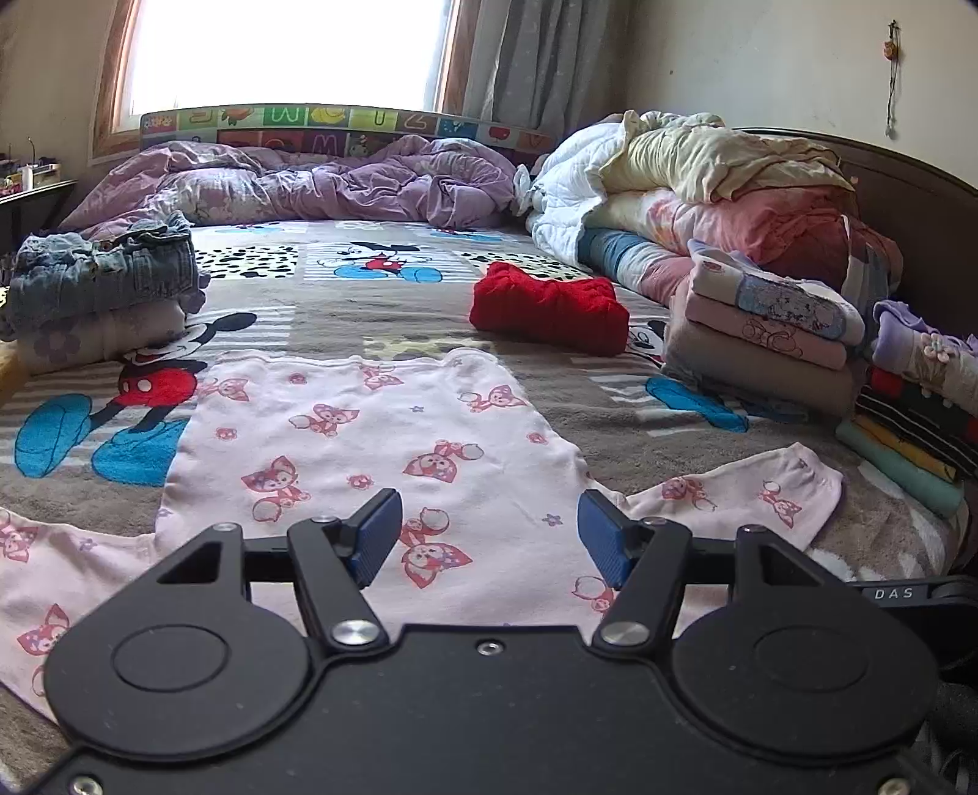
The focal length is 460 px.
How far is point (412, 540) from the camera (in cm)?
23.4
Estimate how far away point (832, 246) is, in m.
0.61
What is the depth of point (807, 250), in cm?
63.9
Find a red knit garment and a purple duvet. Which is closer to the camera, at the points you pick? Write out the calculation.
Red knit garment: at (579, 315), depth ≈ 51.4 cm
Purple duvet: at (453, 183), depth ≈ 138.0 cm
Depths: 51.4 < 138.0
Closer to the camera: red knit garment
